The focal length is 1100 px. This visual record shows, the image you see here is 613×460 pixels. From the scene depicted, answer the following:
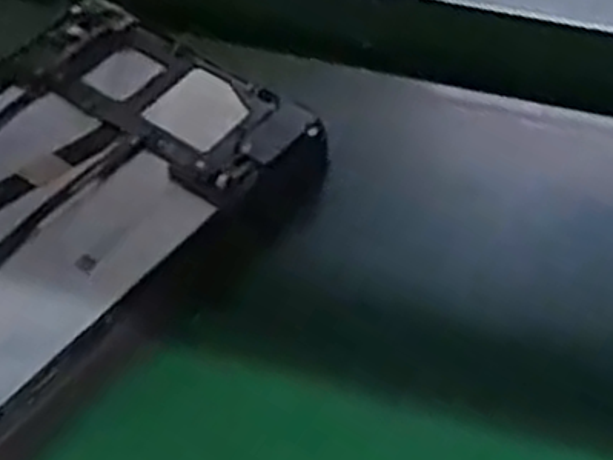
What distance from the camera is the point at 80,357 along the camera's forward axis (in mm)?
436

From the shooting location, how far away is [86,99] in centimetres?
54.1

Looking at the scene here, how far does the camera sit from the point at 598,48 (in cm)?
77.8

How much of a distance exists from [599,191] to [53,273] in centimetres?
24.8

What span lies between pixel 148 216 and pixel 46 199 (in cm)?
4.7

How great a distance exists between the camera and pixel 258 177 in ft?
1.619

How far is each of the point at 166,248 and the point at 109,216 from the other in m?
0.033

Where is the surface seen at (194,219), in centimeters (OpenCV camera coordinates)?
(-4.9, -0.4, 48.1)

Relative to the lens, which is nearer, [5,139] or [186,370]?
[186,370]

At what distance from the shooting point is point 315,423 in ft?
1.459

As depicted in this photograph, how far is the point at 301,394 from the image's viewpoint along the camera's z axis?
17.75 inches

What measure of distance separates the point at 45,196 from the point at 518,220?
0.211 metres

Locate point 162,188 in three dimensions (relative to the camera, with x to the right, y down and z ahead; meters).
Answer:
(-0.064, -0.018, 0.494)

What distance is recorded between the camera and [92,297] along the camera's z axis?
17.79 inches

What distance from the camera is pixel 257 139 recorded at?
507mm

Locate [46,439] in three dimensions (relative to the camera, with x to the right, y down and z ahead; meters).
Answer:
(-0.100, 0.080, 0.419)

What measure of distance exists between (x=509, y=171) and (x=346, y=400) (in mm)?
133

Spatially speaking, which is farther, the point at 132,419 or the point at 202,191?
the point at 202,191

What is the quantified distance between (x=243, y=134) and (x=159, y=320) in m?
0.103

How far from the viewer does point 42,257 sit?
47.2cm
